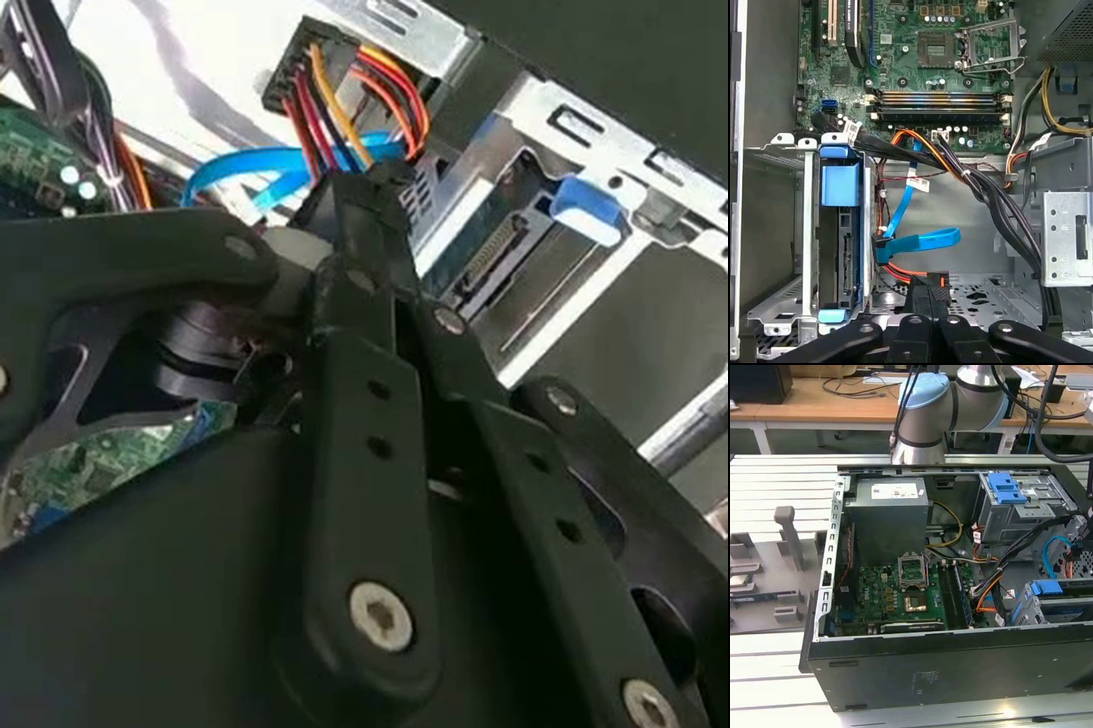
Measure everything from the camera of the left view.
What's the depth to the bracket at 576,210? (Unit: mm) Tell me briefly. The estimated depth of the bracket at 576,210 from the camera is 183 millimeters.
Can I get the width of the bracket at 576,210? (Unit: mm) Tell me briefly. The real-world width of the bracket at 576,210 is close to 12 millimeters.
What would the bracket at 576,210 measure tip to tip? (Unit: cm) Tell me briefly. The span of the bracket at 576,210 along its longest direction is 2.0 centimeters.
